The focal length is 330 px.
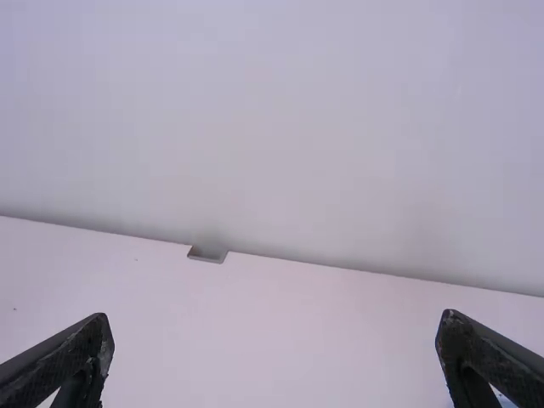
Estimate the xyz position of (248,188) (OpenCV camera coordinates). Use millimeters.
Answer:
(-38, -30, 517)

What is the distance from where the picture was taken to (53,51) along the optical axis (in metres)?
0.461

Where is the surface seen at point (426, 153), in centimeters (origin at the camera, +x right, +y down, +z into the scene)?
(19.6, -7.0, 42.5)

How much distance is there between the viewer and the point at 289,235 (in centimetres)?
55.0

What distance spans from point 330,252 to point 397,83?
27.7cm

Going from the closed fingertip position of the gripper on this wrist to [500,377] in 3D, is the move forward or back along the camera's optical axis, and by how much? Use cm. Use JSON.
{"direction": "back", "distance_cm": 2.6}

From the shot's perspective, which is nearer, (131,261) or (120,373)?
(120,373)

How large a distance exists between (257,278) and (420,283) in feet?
0.817

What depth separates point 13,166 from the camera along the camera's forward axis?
606mm

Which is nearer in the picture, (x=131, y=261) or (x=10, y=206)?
(x=131, y=261)

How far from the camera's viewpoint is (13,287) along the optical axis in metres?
0.506

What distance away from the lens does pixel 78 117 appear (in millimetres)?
514

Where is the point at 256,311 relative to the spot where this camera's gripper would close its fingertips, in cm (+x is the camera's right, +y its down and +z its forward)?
(-2.4, 11.0, 37.3)

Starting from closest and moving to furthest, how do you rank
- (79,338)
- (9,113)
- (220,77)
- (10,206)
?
1. (79,338)
2. (220,77)
3. (9,113)
4. (10,206)

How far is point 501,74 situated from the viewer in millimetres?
359

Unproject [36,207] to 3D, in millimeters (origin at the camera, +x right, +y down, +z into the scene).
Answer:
(-470, 0, 655)

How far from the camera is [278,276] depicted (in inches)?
20.52

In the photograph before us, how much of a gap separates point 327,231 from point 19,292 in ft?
1.569

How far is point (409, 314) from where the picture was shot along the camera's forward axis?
45.9 cm

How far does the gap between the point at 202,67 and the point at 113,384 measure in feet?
1.316

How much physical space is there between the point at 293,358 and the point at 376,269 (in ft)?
0.711

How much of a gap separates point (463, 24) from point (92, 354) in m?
0.422

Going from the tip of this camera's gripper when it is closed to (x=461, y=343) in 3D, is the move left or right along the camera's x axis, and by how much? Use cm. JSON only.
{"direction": "right", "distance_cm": 4.6}

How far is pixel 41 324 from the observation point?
1.485 ft

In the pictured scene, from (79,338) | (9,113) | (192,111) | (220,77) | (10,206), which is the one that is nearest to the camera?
(79,338)

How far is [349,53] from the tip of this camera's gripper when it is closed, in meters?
0.366

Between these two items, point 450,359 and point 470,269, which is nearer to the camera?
point 450,359
